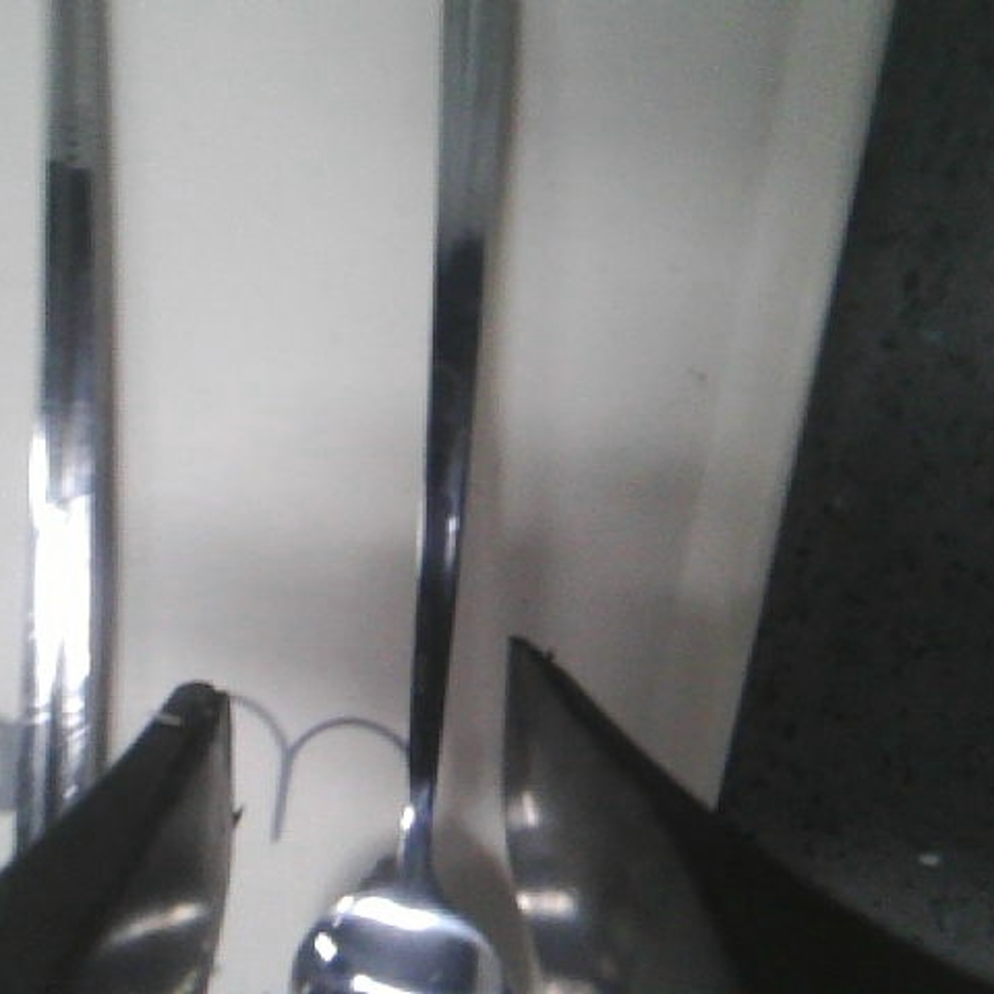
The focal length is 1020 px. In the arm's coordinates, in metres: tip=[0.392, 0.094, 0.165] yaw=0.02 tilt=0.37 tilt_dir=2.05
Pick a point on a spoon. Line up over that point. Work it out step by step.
Spoon: pixel (394, 937)
Going straight down, the gripper lands at: (425, 665)
Offset right in the image ≈ -0.006 m
Offset up in the image ≈ -0.044 m
Image right, in the arm's axes = (cos(yaw), sin(yaw)) = (cos(0.02), sin(0.02)) = (1.000, 0.020)
Image up, in the arm's axes = (-sin(yaw), cos(yaw)) = (-0.020, 1.000)
Move = offset right × image right + offset up × image up = -0.006 × (1.000, 0.020) + (-0.044) × (-0.020, 1.000) = (-0.005, -0.044) m
New position = tip + move = (0.392, 0.094) + (-0.005, -0.044) = (0.387, 0.050) m
Length of the move = √((-0.005)² + (-0.044)²) = 0.044 m
Lined up before moving (within 0.02 m)? 0.044 ≥ 0.02, so no
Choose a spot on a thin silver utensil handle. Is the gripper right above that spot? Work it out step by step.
Thin silver utensil handle: pixel (67, 647)
Going straight down, the gripper lands at: (425, 665)
Offset right in the image ≈ -0.061 m
Offset up in the image ≈ 0.002 m
Image right, in the arm's axes = (cos(yaw), sin(yaw)) = (cos(0.02), sin(0.02)) = (1.000, 0.020)
Image up, in the arm's axes = (-sin(yaw), cos(yaw)) = (-0.020, 1.000)
Move = offset right × image right + offset up × image up = -0.061 × (1.000, 0.020) + 0.002 × (-0.020, 1.000) = (-0.061, 0.001) m
New position = tip + move = (0.392, 0.094) + (-0.061, 0.001) = (0.331, 0.095) m
Length of the move = √((-0.061)² + 0.001²) = 0.061 m
Lined up (within 0.02 m)? 0.061 ≥ 0.02, so no
